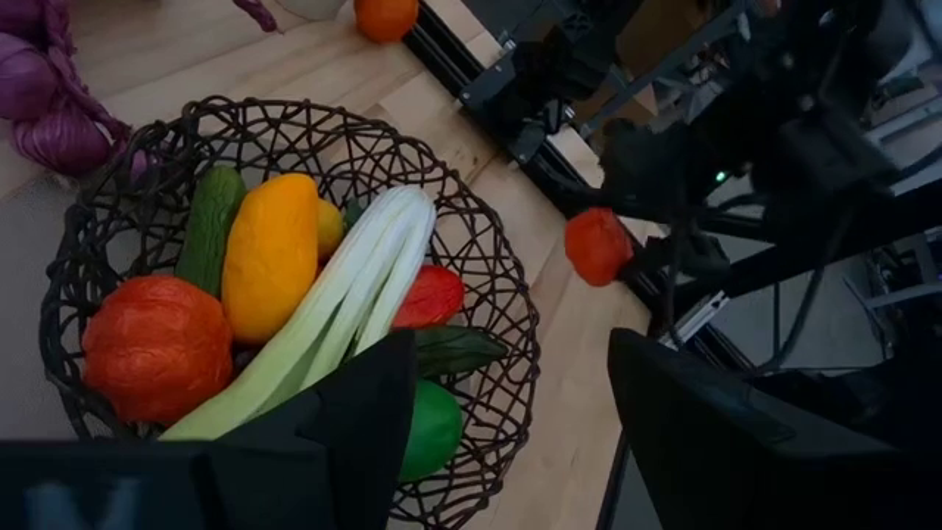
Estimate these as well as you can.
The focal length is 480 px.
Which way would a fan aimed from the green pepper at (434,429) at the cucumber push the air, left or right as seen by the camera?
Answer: Left.
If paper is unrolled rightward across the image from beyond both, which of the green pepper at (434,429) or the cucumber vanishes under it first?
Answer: The cucumber.
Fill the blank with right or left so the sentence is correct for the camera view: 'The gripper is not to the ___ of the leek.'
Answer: Left.
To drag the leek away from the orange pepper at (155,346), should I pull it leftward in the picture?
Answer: No.
